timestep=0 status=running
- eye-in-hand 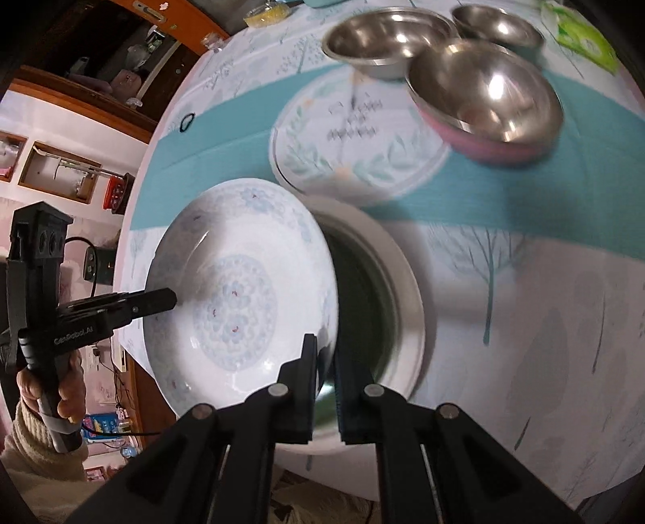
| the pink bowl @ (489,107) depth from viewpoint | 0.127 meters |
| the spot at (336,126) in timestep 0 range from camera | 0.215 meters |
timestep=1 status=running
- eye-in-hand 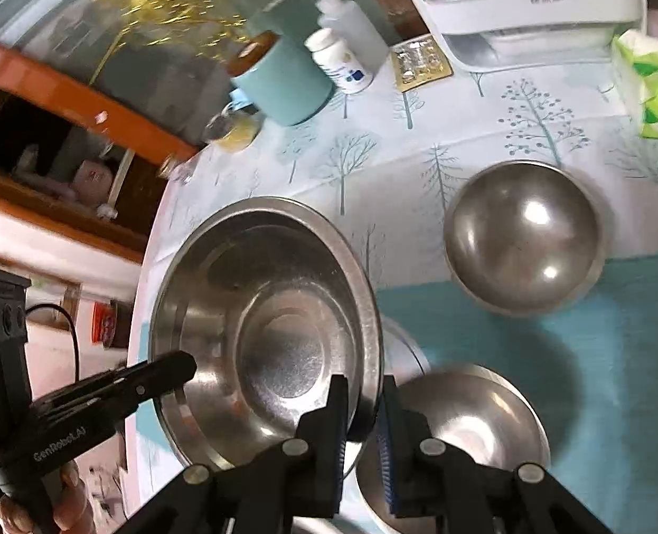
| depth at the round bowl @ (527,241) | 0.194 meters |
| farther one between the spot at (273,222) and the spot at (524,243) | the spot at (524,243) |
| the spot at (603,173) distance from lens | 0.190 meters |
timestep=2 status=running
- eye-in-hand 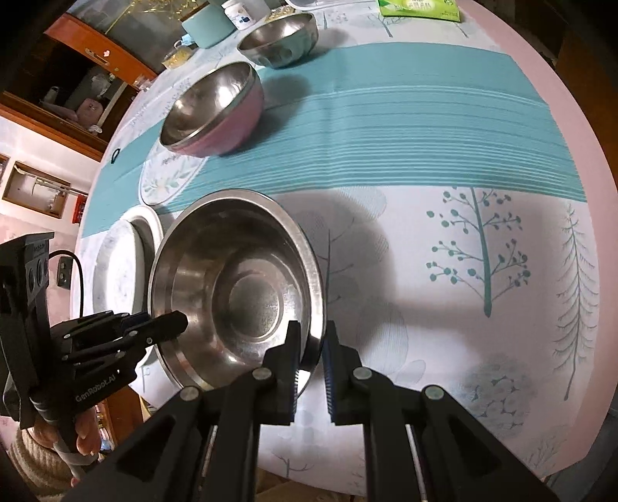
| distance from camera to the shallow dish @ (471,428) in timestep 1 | 0.162 meters |
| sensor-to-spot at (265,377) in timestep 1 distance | 0.174 meters |
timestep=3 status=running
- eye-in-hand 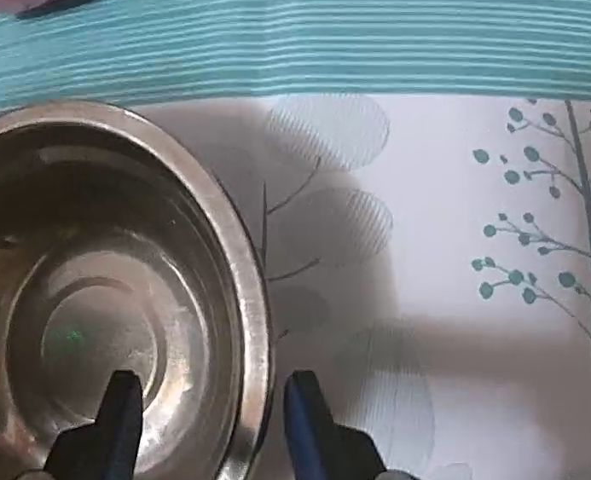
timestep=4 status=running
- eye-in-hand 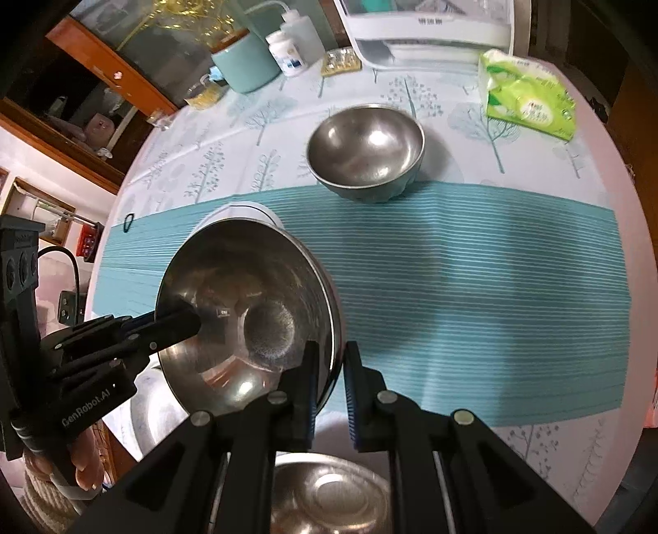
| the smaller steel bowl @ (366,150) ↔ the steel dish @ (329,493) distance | 0.340 meters |
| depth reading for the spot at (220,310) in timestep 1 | 0.184 meters |
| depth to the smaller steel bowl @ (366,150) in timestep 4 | 0.219 meters |
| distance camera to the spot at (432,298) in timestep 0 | 0.165 meters |
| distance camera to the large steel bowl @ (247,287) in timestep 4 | 0.159 meters |
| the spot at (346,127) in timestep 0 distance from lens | 0.210 meters |
